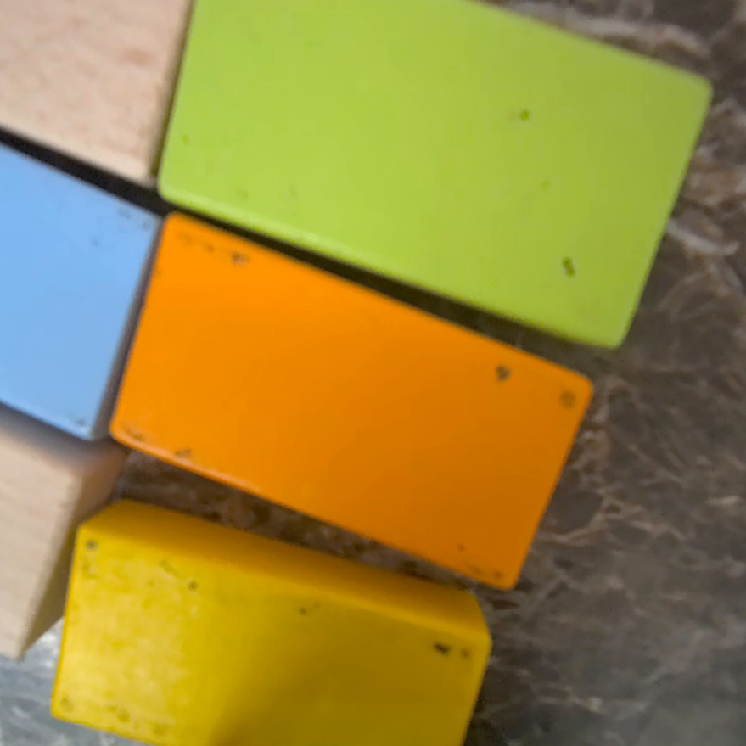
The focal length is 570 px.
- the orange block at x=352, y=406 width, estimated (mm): 29
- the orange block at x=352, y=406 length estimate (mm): 57
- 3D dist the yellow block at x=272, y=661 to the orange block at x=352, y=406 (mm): 36
